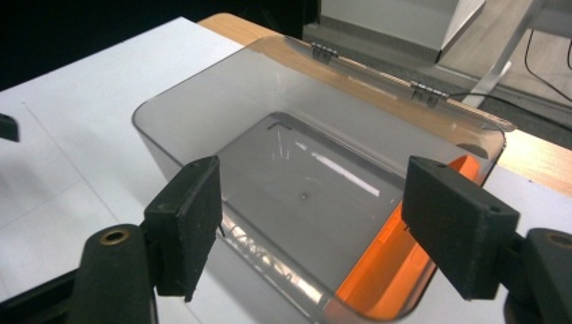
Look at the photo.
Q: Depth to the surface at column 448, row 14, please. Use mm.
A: 1427 millimetres
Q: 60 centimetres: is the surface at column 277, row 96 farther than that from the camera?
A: No
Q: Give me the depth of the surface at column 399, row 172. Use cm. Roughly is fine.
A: 30 centimetres
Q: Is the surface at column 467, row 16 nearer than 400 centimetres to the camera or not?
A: Yes
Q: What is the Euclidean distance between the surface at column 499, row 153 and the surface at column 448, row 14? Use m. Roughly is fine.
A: 1.58 metres
